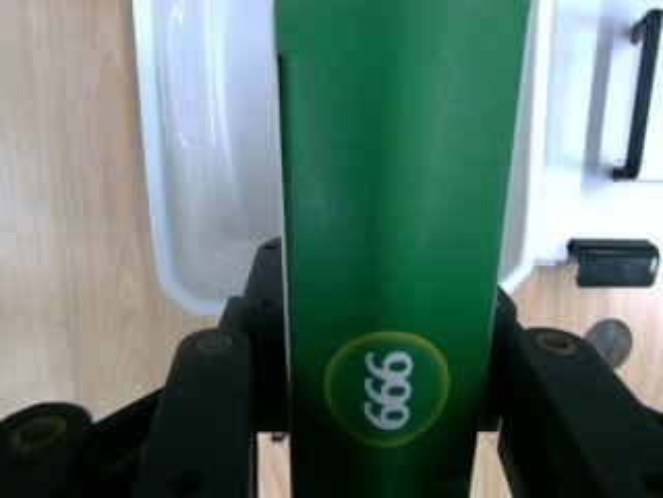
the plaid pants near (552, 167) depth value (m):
Can't see any plaid pants.
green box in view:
1.
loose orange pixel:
No loose orange visible.
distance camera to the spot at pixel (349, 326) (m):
0.067
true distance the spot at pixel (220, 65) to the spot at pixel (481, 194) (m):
0.279
